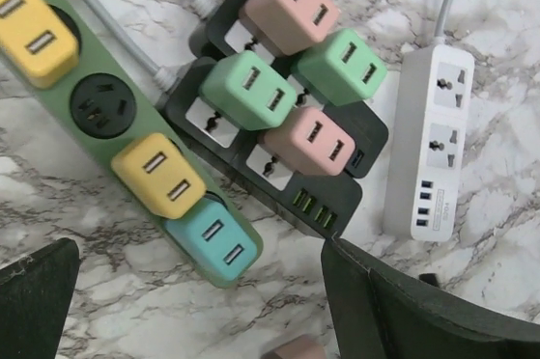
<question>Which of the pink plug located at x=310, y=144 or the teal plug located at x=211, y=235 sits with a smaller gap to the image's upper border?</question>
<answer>the pink plug</answer>
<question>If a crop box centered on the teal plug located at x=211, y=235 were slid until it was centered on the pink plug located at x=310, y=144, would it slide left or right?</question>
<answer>right</answer>
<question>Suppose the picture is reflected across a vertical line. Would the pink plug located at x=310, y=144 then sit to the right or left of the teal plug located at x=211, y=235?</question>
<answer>left</answer>
